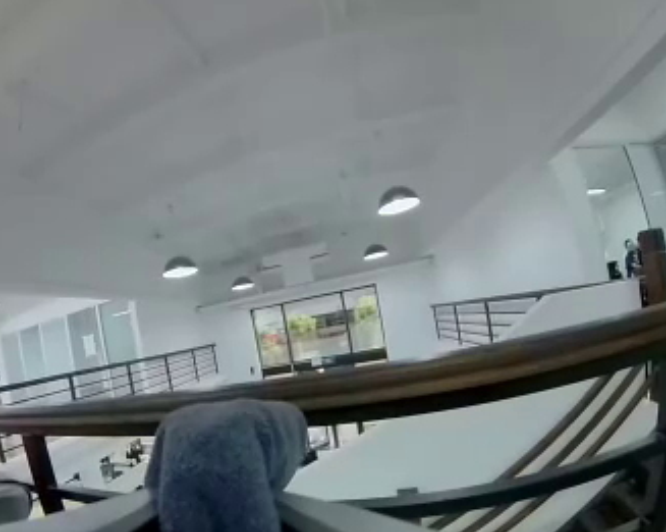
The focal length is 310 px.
**What's the 3D distance point column 62, row 237 to point column 15, row 139 in centimetres? A rough figure will do.**
I get 160 cm.

**Check if point column 62, row 237 is closer to camera than point column 145, row 74. Answer yes or no.**
No

**Point column 469, row 427 or point column 302, row 84: which one is nearer the camera?**
It's point column 469, row 427.

**Where along the depth axis is point column 502, row 347, counting from the camera in centimetres? A rough figure will do.**
Somewhere near 45 cm.

**Quick one: depth of point column 37, row 121 in centimetres? A rough figure will do.**
204 cm, roughly.

**Range to point column 15, row 139 in centimetres? A rough figure will do.**
Somewhere near 199 cm.

**Can you measure point column 145, row 74 to point column 502, row 347 in centimetres? A rough figure will do.**
My estimate is 331 cm.

